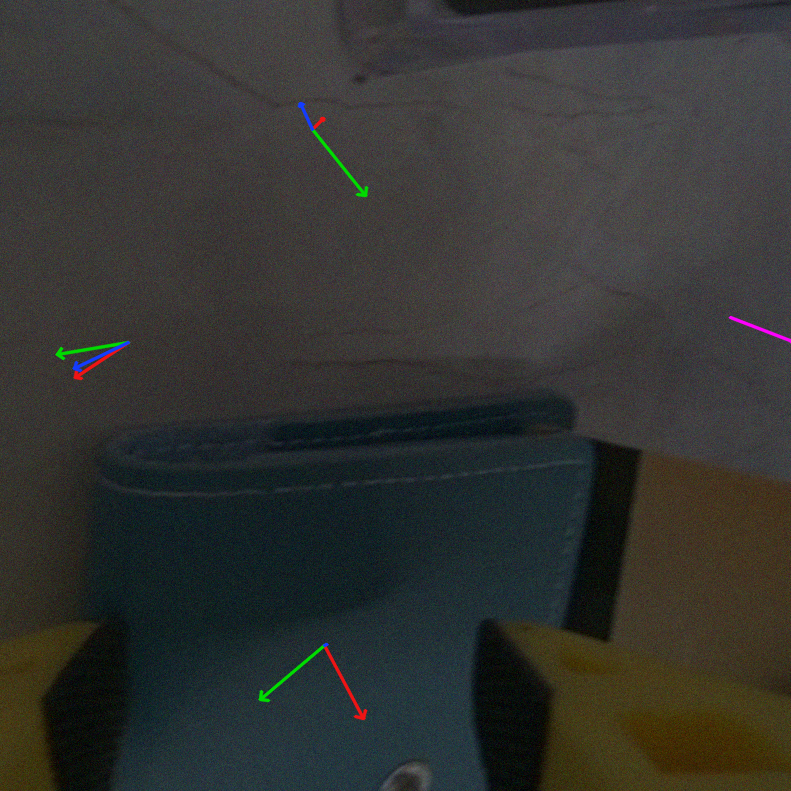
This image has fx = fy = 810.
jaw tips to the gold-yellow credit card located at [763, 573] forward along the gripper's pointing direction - 1.7 centimetres
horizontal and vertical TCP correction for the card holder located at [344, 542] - 0.6 centimetres right, then 1.0 centimetres up
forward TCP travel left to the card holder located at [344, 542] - 1.0 centimetres
